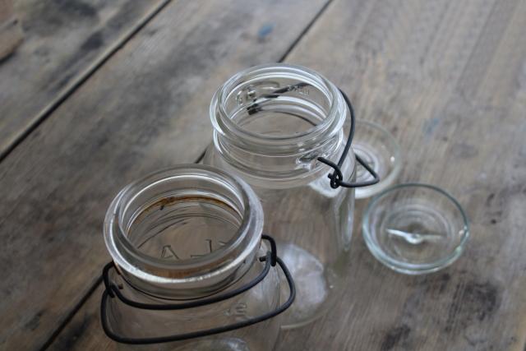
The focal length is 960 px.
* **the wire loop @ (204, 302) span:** 0.101 m
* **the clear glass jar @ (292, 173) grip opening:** 0.085 m
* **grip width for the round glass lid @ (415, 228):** 0.073 m
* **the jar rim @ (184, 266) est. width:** 0.075 m
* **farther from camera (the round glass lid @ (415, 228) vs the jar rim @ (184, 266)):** the round glass lid
